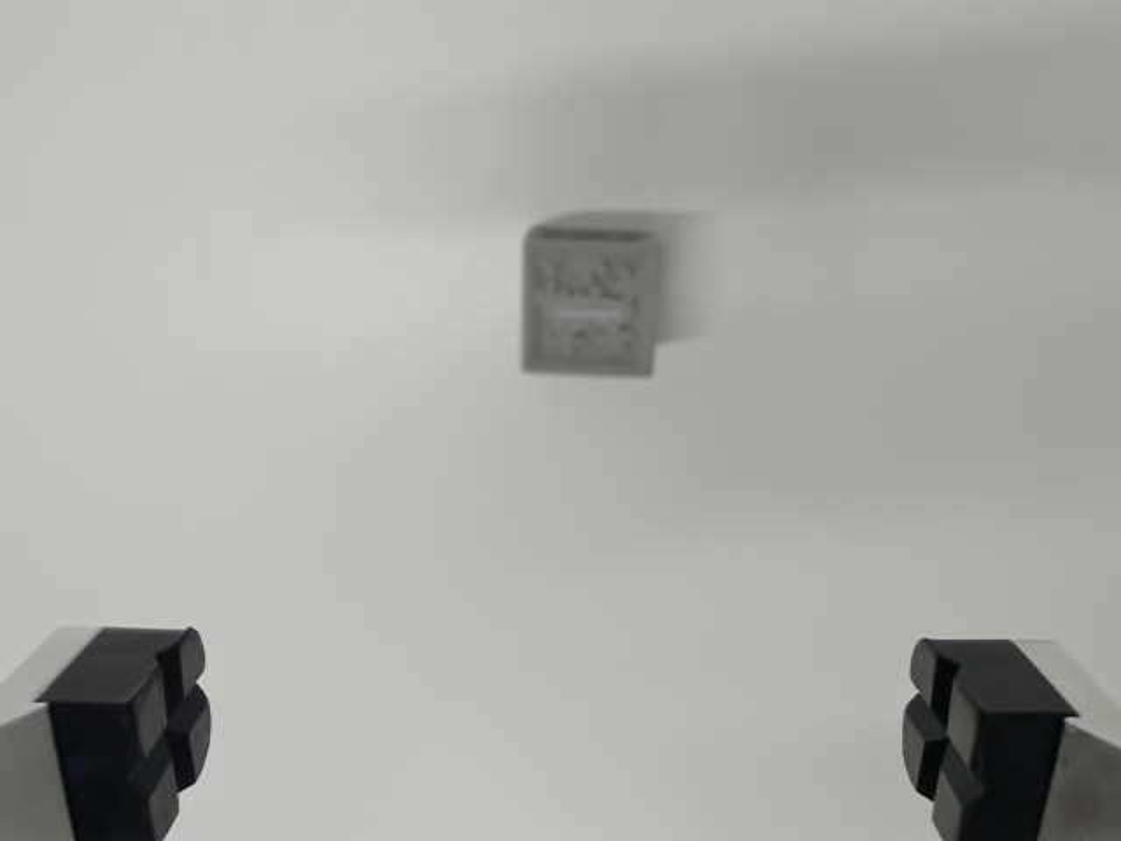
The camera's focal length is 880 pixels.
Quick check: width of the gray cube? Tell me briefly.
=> Just about 2.1 inches.
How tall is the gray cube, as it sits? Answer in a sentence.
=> It's 2.0 inches tall.
